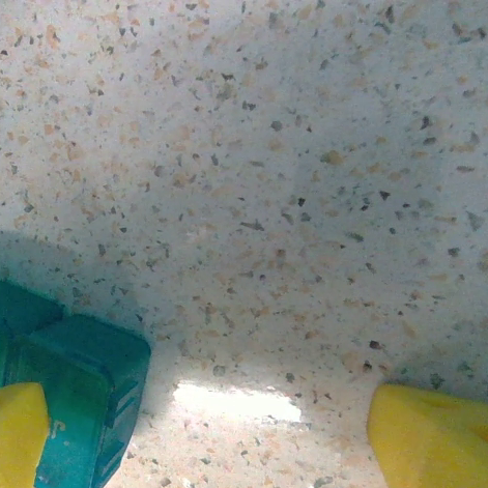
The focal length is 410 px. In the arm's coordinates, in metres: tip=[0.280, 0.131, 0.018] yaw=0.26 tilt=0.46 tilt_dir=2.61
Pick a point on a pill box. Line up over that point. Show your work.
Pill box: pixel (26, 352)
Spot straight below the gripper: (224, 381)
Error right in the image ≈ -0.041 m
Error up in the image ≈ 0.012 m
Image right, in the arm's axes = (cos(yaw), sin(yaw)) = (cos(0.26), sin(0.26)) = (0.966, 0.257)
Image up, in the arm's axes = (-sin(yaw), cos(yaw)) = (-0.257, 0.966)
Move = error right · image right + error up · image up = -0.041 · (0.966, 0.257) + 0.012 · (-0.257, 0.966) = (-0.043, 0.001) m
Goal = tip + move = (0.280, 0.131) + (-0.043, 0.001) = (0.237, 0.132) m
Length of the move = √((-0.043)² + 0.001²) = 0.043 m
Lined up before the move (within 0.02 m)? 0.043 ≥ 0.02, so no
